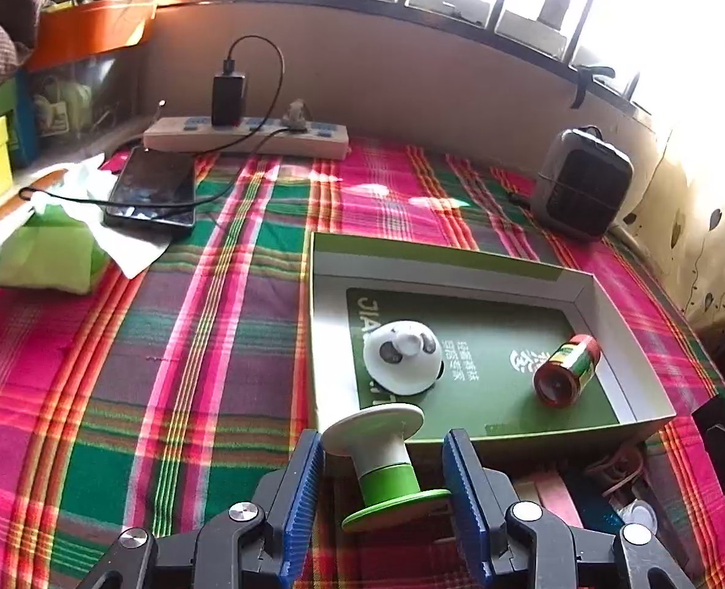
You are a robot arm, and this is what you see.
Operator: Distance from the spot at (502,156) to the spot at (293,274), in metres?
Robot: ~0.473 m
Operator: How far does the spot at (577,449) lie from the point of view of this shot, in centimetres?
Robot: I'd estimate 17.1 cm.
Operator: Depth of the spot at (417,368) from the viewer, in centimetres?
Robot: I'd say 19.4 cm.
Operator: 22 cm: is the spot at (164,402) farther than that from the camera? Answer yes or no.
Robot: No.
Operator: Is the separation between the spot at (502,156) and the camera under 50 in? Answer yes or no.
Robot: Yes.
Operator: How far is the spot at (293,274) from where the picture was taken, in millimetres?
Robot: The spot at (293,274) sits about 256 mm away.
